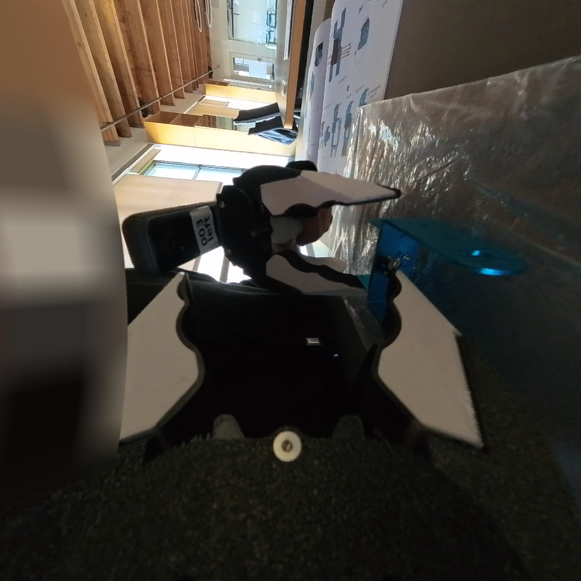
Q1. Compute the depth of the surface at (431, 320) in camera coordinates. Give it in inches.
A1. 3.6 inches.

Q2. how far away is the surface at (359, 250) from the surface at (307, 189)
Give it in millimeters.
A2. 93 millimeters.

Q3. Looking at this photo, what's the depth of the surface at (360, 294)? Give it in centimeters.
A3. 17.5 centimeters.

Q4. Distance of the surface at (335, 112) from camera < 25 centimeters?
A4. No.

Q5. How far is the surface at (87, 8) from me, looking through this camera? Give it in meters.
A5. 3.079 meters.

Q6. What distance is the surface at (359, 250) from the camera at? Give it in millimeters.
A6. 235 millimeters.

